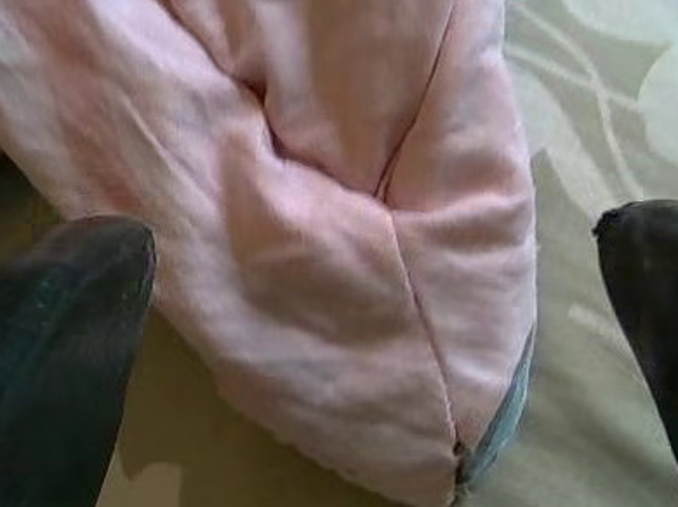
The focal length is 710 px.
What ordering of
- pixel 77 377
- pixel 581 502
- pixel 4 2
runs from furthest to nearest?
pixel 581 502 > pixel 4 2 > pixel 77 377

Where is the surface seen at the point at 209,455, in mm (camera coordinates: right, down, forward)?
(-30, 47, 164)

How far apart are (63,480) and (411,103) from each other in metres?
0.087

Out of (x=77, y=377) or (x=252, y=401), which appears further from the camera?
(x=252, y=401)

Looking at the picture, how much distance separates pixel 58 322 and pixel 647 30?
0.176m

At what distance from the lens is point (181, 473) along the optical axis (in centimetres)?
16.7

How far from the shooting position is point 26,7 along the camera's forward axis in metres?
0.123

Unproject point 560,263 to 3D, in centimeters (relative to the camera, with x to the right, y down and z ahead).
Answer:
(5.2, 0.2, 16.4)

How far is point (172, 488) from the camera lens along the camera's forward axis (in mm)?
169

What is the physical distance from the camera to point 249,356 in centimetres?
13.0

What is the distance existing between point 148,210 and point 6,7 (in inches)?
1.70

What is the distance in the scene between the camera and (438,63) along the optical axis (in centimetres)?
12.8

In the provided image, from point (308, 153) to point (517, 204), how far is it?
0.139ft

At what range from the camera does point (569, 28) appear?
0.607 ft

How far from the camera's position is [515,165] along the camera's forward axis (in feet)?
0.451

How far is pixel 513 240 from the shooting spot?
0.450ft

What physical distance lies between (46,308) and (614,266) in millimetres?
75

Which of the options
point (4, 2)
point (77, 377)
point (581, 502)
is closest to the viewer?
point (77, 377)

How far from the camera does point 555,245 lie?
0.540ft

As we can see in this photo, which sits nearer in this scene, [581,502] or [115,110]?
[115,110]

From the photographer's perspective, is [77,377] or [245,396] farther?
[245,396]

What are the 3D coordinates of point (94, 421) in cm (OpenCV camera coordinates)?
(-2.8, 1.9, 8.0)
